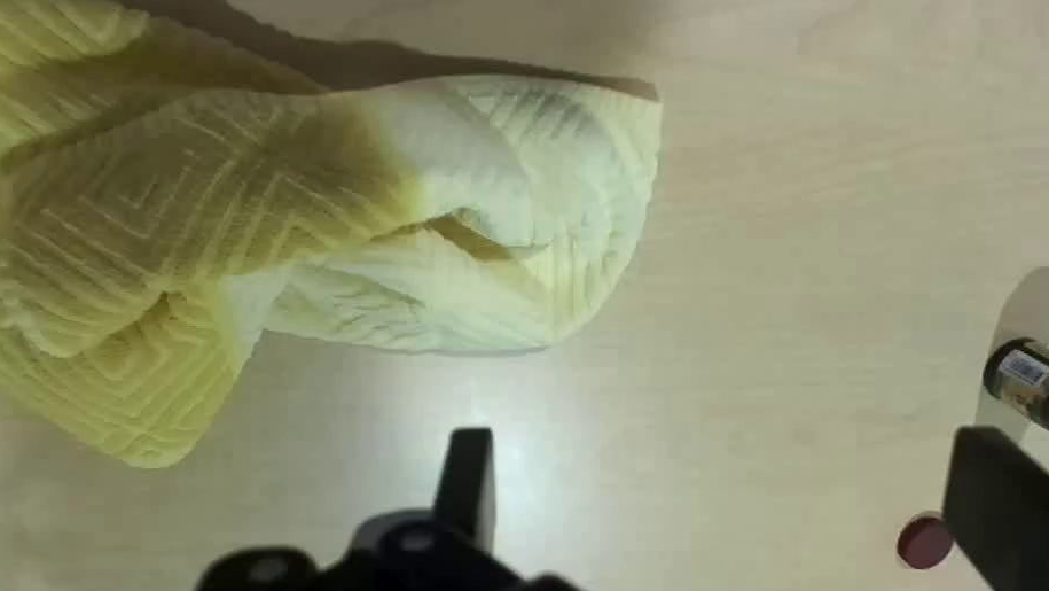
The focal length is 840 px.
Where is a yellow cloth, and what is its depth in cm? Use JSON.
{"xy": [288, 217], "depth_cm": 34.7}
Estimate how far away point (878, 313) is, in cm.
52.9
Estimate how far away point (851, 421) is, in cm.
55.9
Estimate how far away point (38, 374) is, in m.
0.367
